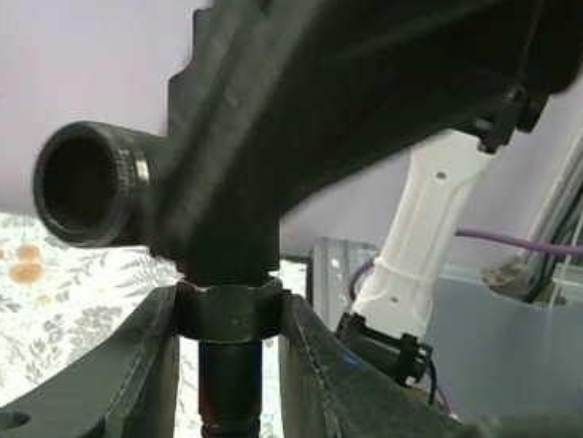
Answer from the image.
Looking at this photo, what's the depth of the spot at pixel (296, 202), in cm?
Looks like 11.0 cm.
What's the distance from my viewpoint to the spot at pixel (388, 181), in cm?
I'd estimate 85.5 cm.
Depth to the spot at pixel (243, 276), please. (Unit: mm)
Somewhere near 136 mm.
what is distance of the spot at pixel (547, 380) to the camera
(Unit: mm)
753 mm.
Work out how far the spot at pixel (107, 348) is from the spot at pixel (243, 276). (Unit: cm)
Somewhere around 4.2 cm.
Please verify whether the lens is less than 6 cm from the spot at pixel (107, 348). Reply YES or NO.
NO.
